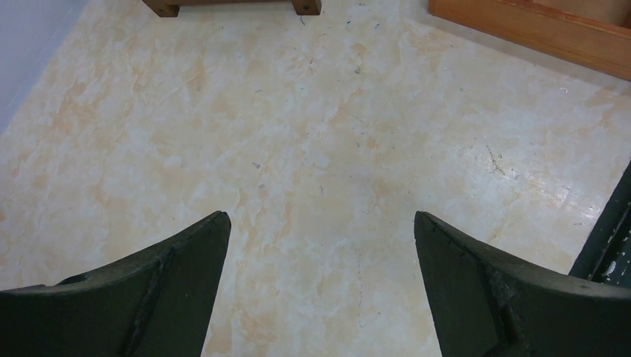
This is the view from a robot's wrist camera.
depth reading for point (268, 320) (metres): 0.327
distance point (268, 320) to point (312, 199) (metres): 0.131
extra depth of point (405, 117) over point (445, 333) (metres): 0.223
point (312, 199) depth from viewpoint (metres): 0.341
